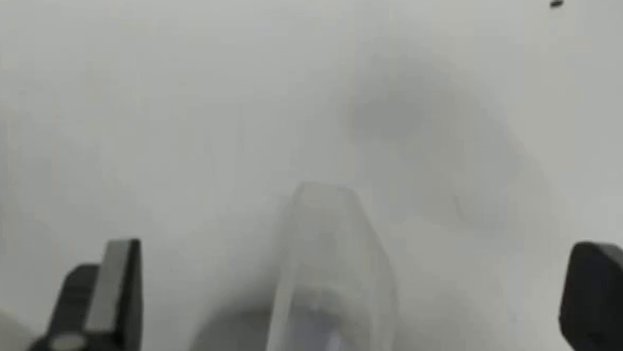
Input: Tell me the distance between the camera and the spot at (432, 235). Use a full sentence.
Output: Seen from the camera, the spot at (432, 235) lies at a depth of 25.4 cm.
Input: please estimate depth for the spot at (552, 162)
Use a full sentence.
Output: The distance from the camera to the spot at (552, 162) is 25.0 cm.
Input: Are the camera and the spot at (458, 183) less than 50 cm apart?
Output: yep
Input: Please give distance of the spot at (114, 106) from the spot at (562, 138). Use a full sentence.
Output: Between the spot at (114, 106) and the spot at (562, 138), the distance is 13.8 cm.
Input: Is the spot at (309, 63) nearer than 53 cm to the camera or not?
Output: yep
Input: Determine whether the spot at (435, 253) is positioned at a distance of less than 16 cm from the camera.
Output: nope
Input: Find the distance between the spot at (114, 106) and the camera. Use a full sentence.
Output: Seen from the camera, the spot at (114, 106) lies at a depth of 24.1 cm.
Input: What is the depth value of the spot at (562, 138)? Use a full sentence.
Output: The photo places the spot at (562, 138) at a depth of 24.8 cm.
